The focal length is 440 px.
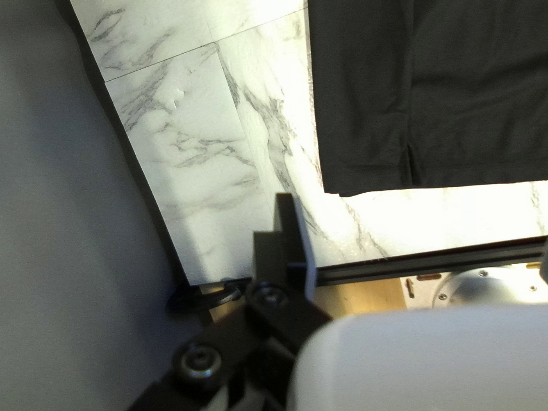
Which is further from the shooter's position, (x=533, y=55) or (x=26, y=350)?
(x=533, y=55)

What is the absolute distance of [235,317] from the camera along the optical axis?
0.351 feet

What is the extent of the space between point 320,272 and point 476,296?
0.603ft

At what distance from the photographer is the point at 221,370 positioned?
0.094m

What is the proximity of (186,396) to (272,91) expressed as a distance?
1.508 feet

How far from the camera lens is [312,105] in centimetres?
51.5

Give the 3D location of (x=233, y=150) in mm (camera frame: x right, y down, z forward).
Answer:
(-51, -68, 557)

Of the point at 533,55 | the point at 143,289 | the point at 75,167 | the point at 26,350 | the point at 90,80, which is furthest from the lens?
the point at 143,289

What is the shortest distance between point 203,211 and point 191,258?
0.266ft

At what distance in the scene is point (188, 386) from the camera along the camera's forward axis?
0.092 m

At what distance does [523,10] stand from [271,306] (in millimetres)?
454

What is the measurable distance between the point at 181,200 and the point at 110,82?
0.573ft

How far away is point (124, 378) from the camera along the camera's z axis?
1.756ft

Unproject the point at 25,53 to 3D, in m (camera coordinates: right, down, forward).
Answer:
(-0.276, -0.169, 0.483)

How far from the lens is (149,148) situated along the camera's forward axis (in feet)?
1.903

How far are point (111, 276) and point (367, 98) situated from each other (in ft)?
1.204

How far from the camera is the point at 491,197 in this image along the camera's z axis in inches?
20.35

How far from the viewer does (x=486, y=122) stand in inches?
19.01

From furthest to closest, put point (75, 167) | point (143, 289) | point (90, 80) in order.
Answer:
1. point (143, 289)
2. point (90, 80)
3. point (75, 167)

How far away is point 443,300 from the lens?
54.5 cm

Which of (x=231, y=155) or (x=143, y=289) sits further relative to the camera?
(x=143, y=289)

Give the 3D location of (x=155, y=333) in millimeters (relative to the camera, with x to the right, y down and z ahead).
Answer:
(-164, 178, 609)

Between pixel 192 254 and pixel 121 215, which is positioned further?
pixel 192 254
